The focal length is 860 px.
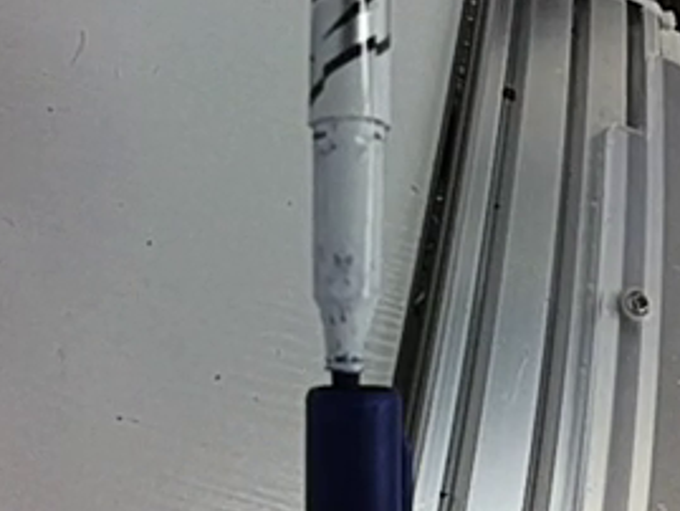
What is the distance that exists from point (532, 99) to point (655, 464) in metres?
0.16

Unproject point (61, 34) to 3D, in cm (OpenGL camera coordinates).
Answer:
(-11.1, 8.6, -32.1)

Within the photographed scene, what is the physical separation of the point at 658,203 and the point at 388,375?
0.14 m

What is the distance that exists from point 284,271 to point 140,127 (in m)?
0.08

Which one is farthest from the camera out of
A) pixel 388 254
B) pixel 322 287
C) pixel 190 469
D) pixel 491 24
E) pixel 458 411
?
pixel 491 24

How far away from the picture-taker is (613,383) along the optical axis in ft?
1.01

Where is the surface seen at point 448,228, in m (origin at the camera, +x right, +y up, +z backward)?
(0.041, 0.010, -0.327)

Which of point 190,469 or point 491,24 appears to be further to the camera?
point 491,24

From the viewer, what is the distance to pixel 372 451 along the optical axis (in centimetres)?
9.5

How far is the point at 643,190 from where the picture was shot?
0.35 m

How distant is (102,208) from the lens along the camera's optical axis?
0.972ft

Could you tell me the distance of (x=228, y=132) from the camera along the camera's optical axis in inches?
12.72

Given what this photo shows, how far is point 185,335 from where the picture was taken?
0.940ft

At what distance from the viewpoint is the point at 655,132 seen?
364mm

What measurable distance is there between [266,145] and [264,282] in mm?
56

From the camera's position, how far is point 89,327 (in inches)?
10.97

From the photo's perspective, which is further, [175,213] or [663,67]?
[663,67]

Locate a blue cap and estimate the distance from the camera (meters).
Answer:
(355, 507), 0.094 meters
